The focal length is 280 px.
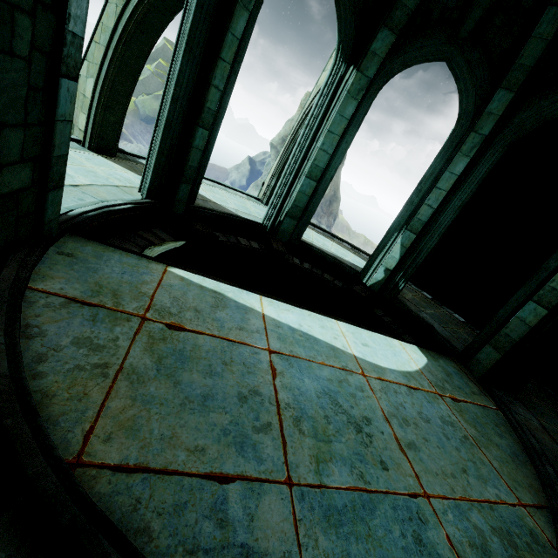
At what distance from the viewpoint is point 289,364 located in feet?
12.1

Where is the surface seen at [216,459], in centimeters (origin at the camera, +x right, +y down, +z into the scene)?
(-51, 147, 228)

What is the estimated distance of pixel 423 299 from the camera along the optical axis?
992 cm

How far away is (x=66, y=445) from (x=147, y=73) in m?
78.2

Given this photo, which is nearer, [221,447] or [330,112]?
[221,447]

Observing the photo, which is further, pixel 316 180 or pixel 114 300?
pixel 316 180

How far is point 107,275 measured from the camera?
11.8 ft

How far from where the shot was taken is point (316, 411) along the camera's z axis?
10.5ft

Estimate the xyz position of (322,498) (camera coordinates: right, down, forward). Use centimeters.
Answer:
(37, 188, 239)

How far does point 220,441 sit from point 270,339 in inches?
67.3

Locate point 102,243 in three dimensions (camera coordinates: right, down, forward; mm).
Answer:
(-2823, -565, 4461)

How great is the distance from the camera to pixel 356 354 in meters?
4.71

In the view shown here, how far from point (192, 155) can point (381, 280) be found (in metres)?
5.98

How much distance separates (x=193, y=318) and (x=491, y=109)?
775 cm

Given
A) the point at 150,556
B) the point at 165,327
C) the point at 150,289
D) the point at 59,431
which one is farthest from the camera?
the point at 150,289

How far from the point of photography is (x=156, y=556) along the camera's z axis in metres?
1.66

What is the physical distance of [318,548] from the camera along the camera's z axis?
2.07m

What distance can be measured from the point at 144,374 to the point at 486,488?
420cm

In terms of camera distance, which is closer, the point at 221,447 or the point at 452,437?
the point at 221,447

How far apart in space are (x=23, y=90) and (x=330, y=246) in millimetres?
9100

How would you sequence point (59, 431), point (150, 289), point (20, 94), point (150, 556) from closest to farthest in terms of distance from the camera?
point (150, 556) → point (59, 431) → point (20, 94) → point (150, 289)

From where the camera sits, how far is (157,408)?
2420 millimetres

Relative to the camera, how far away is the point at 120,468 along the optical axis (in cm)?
195
